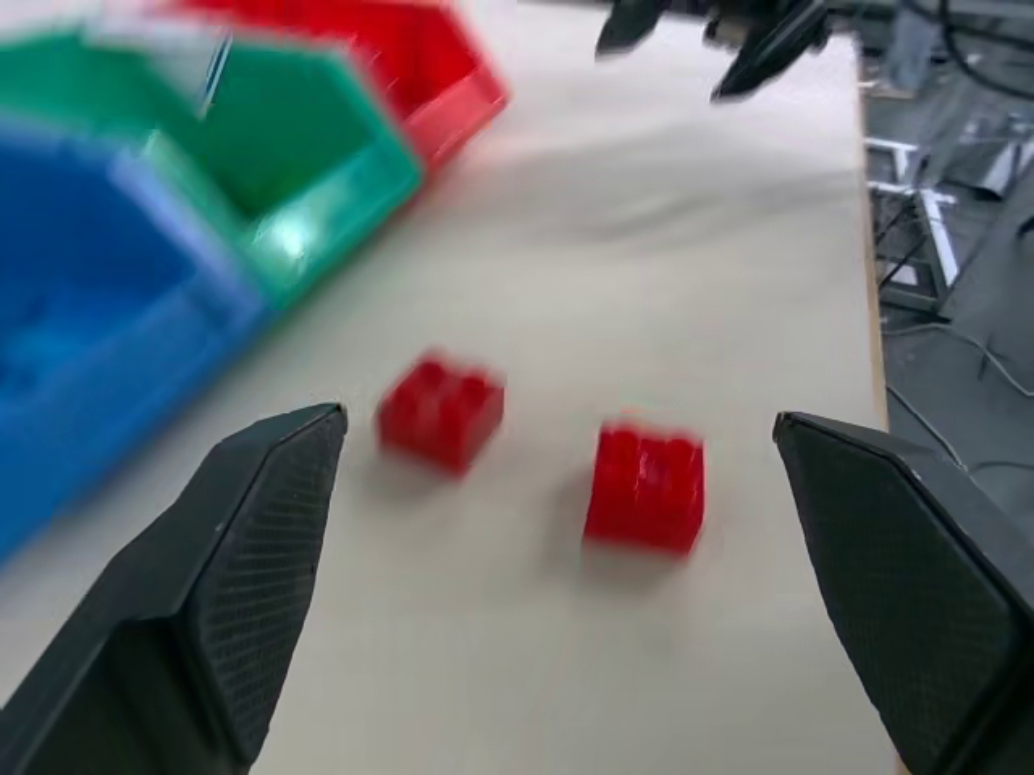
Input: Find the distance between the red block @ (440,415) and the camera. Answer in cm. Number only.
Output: 20.0
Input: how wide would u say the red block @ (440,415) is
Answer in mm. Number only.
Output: 36
